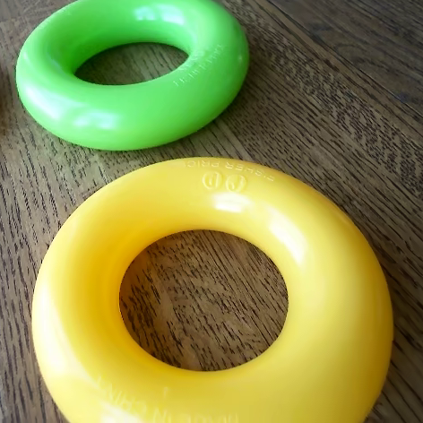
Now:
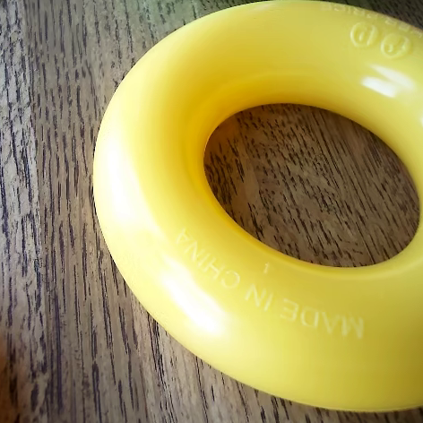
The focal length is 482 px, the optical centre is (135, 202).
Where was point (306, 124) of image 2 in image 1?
[199, 242]
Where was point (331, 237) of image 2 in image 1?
[234, 334]
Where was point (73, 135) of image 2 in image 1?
[20, 300]
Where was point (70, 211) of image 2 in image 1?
[25, 368]
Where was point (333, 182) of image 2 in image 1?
[228, 286]
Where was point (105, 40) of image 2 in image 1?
[34, 212]
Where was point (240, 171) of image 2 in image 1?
[156, 295]
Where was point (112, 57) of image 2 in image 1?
[42, 225]
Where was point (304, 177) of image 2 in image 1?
[205, 288]
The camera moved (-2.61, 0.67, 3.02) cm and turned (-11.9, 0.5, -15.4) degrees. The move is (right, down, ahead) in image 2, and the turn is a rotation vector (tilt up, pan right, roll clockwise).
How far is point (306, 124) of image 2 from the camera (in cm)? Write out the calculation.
Match in image 1: (199, 242)
Lens distortion: small
Without the rotation = (199, 242) rotated by (11.9, -0.5, 15.4) degrees = (195, 158)
Parallax in x = 195 - 306 = -111 px
Pixels from centre = 195 - 135 = 60 px
Depth = (focal length * move right - pixels from centre * move ahead) / parallax = (482 * (-2.61) - 60 * 3.02) / (-111) = (-1258.02 - 181.2) / (-111) = -1439.22 / (-111) = 13.0 cm
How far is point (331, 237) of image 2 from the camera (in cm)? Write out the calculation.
Match in image 1: (234, 334)
Lens distortion: small
Without the rotation = (234, 334) rotated by (11.9, -0.5, 15.4) degrees = (202, 252)
Parallax in x = 202 - 331 = -129 px
Pixels from centre = 202 - 135 = 67 px
Depth = (focal length * move right - pixels from centre * move ahead) / parallax = (482 * (-2.61) - 67 * 3.02) / (-129) = (-1258.02 - 202.34) / (-129) = -1460.36 / (-129) = 11.3 cm
